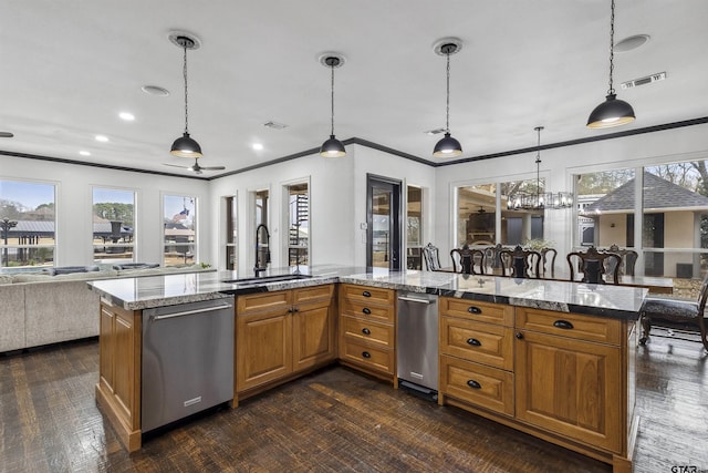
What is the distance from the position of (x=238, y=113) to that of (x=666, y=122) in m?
5.62

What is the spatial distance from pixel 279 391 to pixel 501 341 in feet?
5.95

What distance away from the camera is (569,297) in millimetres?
2188

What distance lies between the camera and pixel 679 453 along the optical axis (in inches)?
81.4

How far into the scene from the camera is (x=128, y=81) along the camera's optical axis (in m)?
3.44

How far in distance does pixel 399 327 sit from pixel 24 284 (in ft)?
13.4

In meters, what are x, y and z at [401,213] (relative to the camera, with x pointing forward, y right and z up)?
(6.30, 0.85, 0.42)

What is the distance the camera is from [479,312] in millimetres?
2430

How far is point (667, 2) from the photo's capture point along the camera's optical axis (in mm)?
2289

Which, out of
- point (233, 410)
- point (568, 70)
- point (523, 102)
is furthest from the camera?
point (523, 102)

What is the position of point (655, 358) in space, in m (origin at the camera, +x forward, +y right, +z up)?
(3.69, 3.18, -1.28)

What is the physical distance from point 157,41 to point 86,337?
141 inches

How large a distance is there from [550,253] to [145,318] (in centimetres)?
578

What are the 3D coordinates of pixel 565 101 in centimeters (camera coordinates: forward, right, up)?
(395, 239, 152)

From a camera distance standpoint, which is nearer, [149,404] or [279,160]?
[149,404]

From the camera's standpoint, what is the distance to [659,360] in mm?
3615

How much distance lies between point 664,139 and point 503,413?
4.82 meters

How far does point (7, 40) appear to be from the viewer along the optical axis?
269cm

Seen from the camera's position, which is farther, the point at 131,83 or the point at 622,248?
the point at 622,248

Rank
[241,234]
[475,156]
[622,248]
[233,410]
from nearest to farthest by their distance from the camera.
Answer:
1. [233,410]
2. [622,248]
3. [475,156]
4. [241,234]

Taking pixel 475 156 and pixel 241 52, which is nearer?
pixel 241 52

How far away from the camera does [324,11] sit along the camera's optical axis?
239 centimetres

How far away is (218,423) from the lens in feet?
8.00
